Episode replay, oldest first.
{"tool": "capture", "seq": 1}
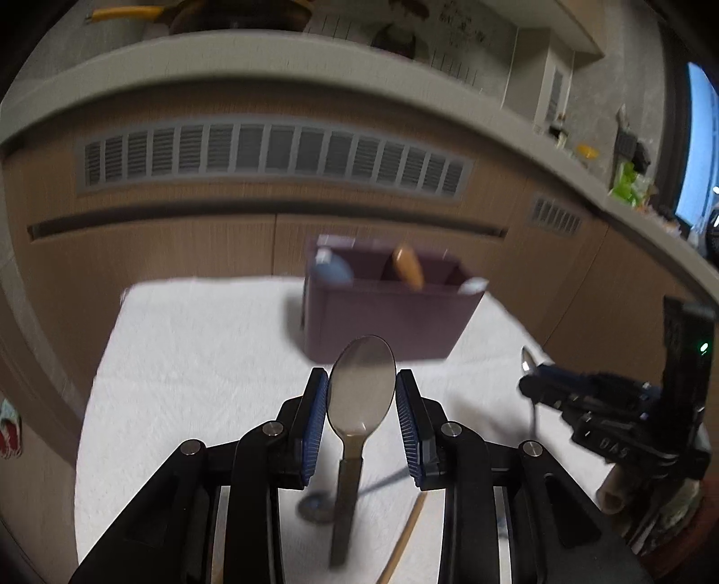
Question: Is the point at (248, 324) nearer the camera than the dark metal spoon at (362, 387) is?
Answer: Nope.

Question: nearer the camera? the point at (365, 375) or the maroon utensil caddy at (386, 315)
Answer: The point at (365, 375).

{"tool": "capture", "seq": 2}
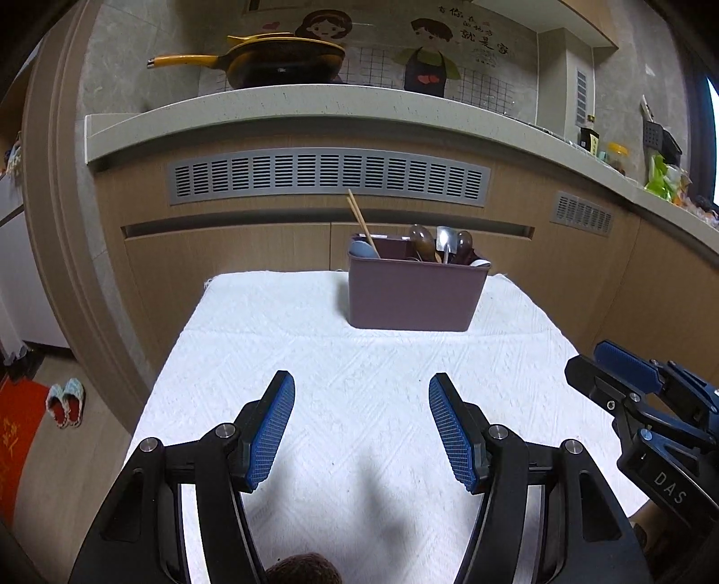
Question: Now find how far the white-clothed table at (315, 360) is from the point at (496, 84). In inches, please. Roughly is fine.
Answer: About 47 in.

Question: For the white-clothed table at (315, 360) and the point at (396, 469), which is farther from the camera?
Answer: The white-clothed table at (315, 360).

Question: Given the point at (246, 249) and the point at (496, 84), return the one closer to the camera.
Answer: The point at (246, 249).

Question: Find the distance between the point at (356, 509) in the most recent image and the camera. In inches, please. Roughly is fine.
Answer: About 7 in.

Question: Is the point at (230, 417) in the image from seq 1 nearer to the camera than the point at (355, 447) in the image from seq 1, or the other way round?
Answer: The point at (355, 447) in the image from seq 1.

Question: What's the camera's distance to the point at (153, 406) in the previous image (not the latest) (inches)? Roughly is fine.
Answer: About 7 in.

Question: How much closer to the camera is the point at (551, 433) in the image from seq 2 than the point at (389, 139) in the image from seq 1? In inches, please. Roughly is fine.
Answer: 4 in.

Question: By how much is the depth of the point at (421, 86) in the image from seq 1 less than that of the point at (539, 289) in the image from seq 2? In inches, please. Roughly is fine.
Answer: 13 in.

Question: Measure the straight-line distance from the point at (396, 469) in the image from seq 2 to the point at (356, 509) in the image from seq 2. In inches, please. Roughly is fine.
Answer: About 2 in.

